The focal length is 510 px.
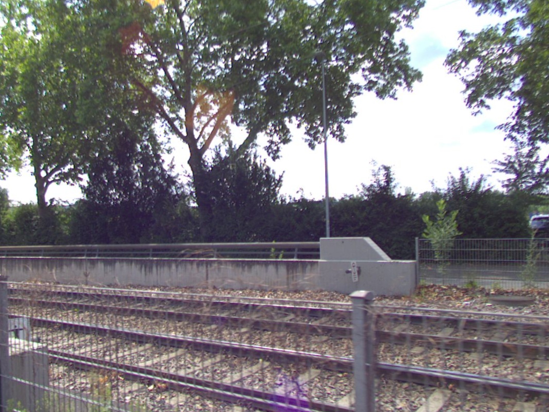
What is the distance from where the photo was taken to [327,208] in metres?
22.5

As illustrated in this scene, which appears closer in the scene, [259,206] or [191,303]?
[191,303]

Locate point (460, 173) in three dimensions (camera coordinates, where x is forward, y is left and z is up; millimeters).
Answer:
(20984, -6922, 1146)

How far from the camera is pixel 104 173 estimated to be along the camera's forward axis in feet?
101

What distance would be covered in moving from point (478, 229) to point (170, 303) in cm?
1239

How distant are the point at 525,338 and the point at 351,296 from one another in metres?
4.16

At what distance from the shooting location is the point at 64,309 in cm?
1226

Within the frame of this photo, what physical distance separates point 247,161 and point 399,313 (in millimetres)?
16351

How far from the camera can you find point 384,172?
71.7ft

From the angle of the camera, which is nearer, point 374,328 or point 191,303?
point 374,328

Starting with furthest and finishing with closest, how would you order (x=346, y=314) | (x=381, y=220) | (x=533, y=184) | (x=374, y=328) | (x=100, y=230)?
(x=100, y=230) > (x=381, y=220) > (x=533, y=184) > (x=346, y=314) > (x=374, y=328)

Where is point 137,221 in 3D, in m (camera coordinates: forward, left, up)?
(30.07, 8.24, -0.90)

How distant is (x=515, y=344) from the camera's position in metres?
7.50

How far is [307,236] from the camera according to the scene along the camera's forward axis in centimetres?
2304

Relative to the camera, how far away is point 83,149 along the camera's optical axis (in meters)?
28.5

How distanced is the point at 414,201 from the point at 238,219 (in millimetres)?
8045

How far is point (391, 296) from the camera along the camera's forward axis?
36.4 feet

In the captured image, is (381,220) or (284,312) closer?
(284,312)

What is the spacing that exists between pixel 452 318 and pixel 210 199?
17403mm

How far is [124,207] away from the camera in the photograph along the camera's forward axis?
1136 inches

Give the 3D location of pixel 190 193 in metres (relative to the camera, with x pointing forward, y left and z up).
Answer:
(25.85, 4.30, 0.64)

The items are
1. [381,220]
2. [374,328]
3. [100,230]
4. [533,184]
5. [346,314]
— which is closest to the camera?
[374,328]

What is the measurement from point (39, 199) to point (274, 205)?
18167 millimetres
